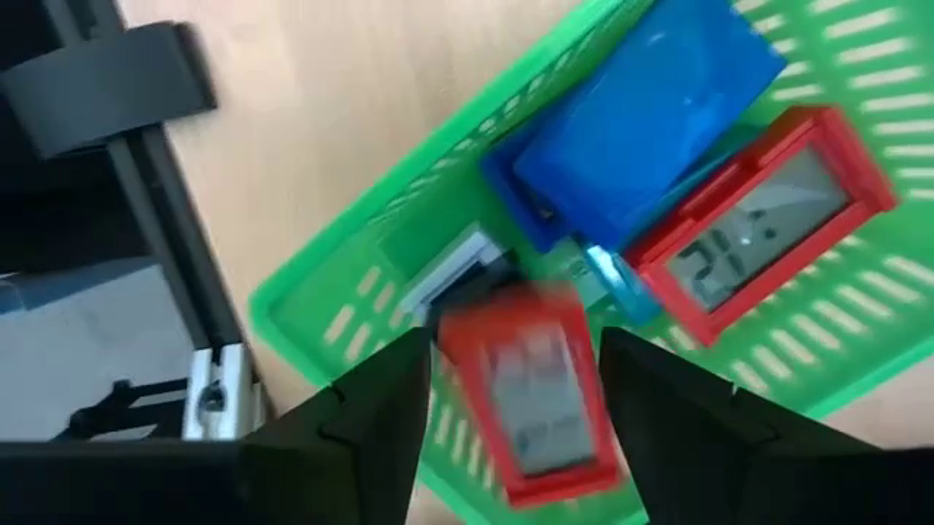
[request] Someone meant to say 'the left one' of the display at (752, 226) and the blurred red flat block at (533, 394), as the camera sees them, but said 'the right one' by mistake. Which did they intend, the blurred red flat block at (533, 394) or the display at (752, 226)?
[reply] the blurred red flat block
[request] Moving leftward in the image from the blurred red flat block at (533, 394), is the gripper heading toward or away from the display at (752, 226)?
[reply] away from
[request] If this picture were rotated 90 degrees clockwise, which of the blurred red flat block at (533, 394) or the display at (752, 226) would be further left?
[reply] the blurred red flat block
